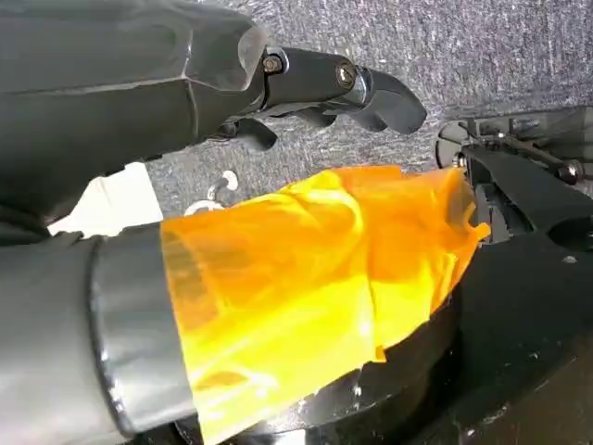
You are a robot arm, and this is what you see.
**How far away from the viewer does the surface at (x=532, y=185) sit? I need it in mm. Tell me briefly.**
292 millimeters, roughly.

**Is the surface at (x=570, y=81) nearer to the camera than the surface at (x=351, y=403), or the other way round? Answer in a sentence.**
The surface at (x=351, y=403) is closer to the camera.

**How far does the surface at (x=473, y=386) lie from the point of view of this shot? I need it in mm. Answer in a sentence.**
It's about 117 millimeters away.

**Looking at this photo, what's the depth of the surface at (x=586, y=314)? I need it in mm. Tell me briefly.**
138 millimeters, roughly.

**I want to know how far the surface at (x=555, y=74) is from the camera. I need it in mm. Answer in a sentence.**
The depth is 465 millimeters.

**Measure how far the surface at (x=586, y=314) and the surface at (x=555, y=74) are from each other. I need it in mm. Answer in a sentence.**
It comes to 441 millimeters.

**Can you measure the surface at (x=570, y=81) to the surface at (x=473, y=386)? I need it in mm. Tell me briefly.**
Just about 488 millimeters.

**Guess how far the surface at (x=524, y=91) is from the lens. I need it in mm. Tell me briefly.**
Somewhere near 494 millimeters.

